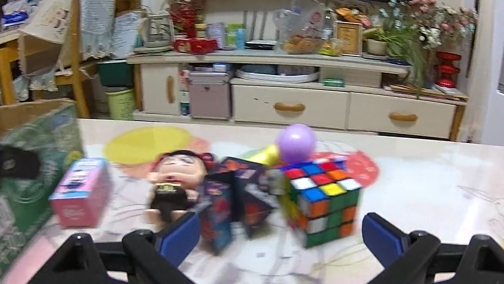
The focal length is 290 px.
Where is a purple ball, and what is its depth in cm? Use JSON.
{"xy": [295, 142], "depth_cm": 24.9}
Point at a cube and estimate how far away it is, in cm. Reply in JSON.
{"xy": [318, 199], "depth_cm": 19.5}
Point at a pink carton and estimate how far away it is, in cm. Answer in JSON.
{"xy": [79, 199], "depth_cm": 19.6}
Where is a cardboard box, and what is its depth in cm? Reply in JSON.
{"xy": [41, 131], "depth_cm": 19.4}
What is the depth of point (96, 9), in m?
1.085
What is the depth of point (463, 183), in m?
0.289
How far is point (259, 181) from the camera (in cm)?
21.4
